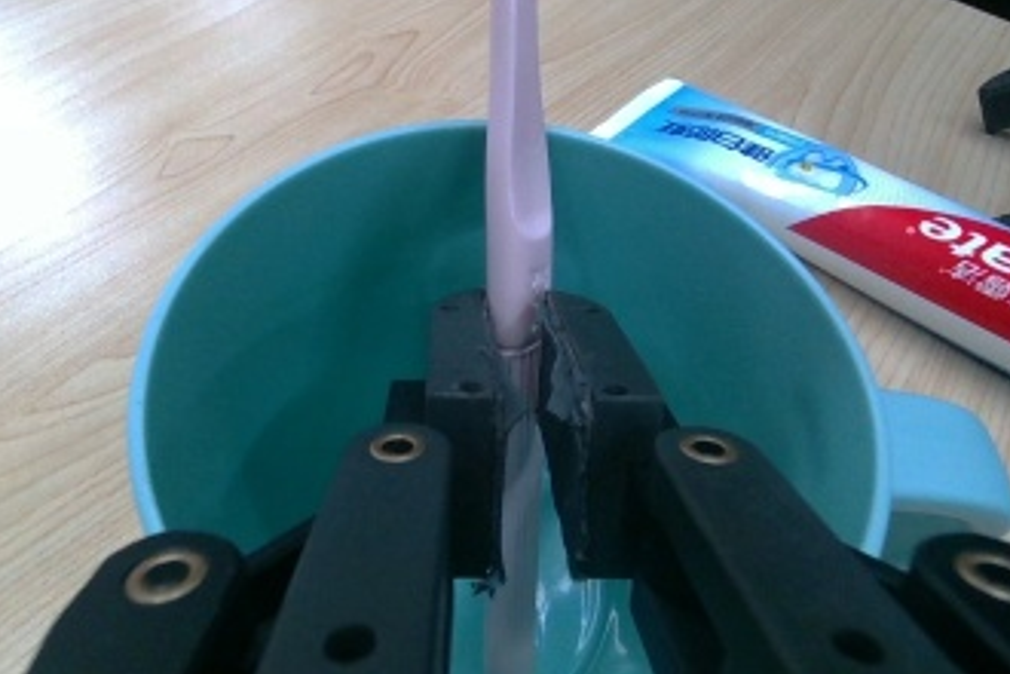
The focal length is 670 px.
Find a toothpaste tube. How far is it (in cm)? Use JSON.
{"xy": [996, 289], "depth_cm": 19.2}
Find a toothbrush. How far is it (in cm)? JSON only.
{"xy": [518, 197], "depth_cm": 9.3}
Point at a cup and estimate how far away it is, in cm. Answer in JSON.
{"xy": [283, 338], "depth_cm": 9.1}
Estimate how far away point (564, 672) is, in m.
0.149
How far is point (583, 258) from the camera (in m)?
0.102
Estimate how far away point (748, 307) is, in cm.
10.0
